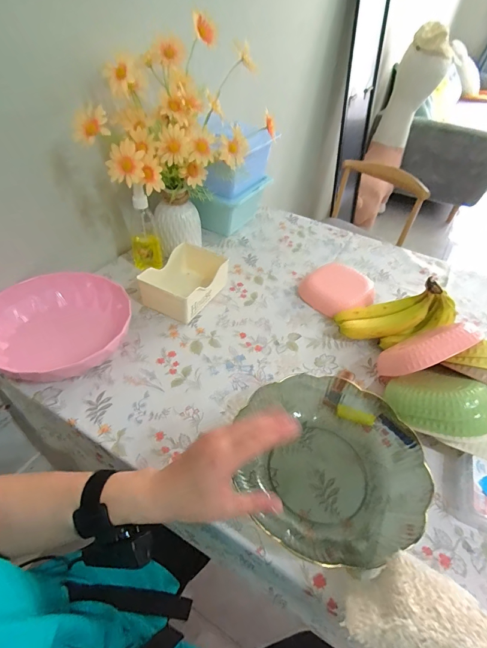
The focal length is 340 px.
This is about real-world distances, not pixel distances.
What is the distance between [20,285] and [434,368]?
0.708 m

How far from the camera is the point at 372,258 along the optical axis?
2.817 ft

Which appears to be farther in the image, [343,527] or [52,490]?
[343,527]

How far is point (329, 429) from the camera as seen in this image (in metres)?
0.506

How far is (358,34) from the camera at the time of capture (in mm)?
1474

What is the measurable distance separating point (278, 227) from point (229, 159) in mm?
329

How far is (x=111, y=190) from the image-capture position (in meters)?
0.707

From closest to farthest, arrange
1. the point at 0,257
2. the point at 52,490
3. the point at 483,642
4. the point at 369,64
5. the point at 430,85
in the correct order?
the point at 483,642, the point at 52,490, the point at 0,257, the point at 369,64, the point at 430,85

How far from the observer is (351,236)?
92.8 centimetres

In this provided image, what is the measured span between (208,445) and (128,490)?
92mm

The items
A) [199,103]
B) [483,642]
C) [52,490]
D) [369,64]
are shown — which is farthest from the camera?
[369,64]

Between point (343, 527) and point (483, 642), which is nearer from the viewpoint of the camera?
point (483, 642)

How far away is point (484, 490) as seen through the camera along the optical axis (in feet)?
1.385

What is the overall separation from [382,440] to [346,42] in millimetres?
1675

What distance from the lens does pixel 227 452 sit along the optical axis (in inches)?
13.32

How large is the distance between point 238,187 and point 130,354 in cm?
47.8

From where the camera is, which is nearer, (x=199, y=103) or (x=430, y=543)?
(x=430, y=543)

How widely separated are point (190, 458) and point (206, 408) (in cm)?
17.4

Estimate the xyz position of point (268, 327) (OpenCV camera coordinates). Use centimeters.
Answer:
(4.6, 0.9, 65.5)

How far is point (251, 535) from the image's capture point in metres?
0.390

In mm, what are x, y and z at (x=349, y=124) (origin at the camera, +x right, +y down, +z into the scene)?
(533, -1004, 1812)

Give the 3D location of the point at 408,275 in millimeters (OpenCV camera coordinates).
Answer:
(386, -110, 820)

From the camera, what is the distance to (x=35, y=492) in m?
0.343
